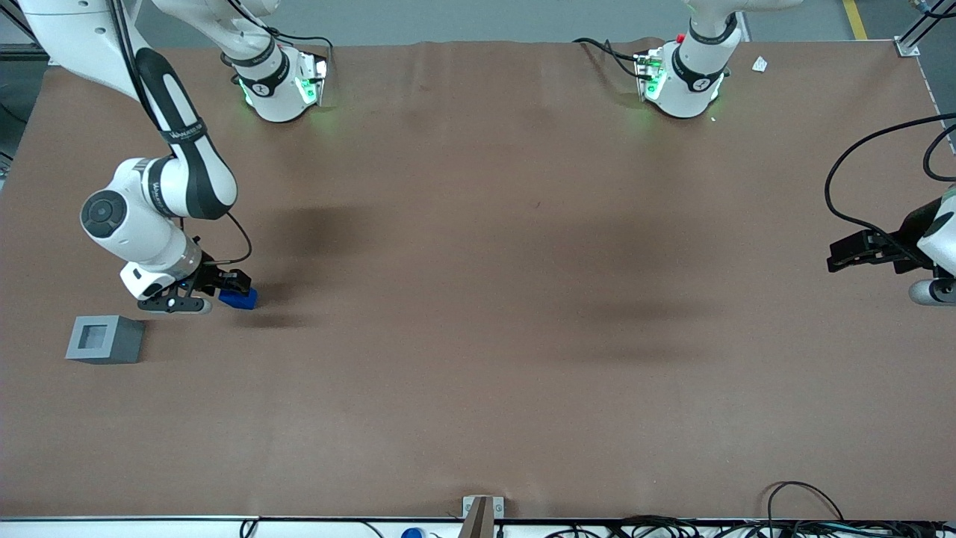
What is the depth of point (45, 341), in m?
1.092
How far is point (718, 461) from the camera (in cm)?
98.7
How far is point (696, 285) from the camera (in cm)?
111.7
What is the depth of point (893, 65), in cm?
133.1
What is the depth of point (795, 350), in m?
1.063
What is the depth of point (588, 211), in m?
1.186
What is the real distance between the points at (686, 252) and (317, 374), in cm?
87.4
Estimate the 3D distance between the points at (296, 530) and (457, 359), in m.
0.456
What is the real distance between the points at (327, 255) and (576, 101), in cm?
75.0
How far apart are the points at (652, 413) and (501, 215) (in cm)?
55.2
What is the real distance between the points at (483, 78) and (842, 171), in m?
0.931
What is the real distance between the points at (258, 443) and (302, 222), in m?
0.508
